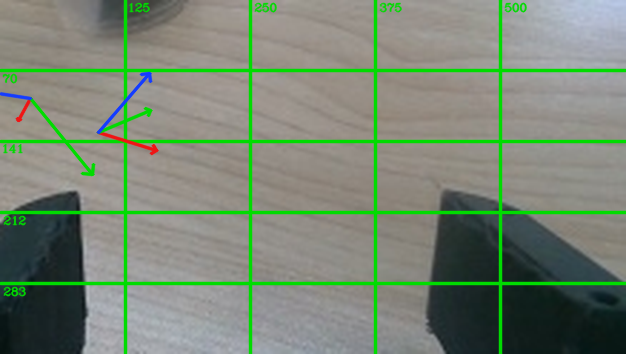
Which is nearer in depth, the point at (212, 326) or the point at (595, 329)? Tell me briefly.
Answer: the point at (595, 329)
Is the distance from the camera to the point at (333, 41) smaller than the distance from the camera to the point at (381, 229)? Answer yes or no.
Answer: no
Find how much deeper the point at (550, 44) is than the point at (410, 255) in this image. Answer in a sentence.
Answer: Depth difference is 1.8 inches.
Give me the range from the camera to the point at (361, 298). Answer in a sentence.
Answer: Its depth is about 5.2 inches.
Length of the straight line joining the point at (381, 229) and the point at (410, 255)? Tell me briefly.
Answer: Best guess: 0.3 inches.
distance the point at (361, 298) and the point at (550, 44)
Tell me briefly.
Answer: Looks like 3.8 inches.
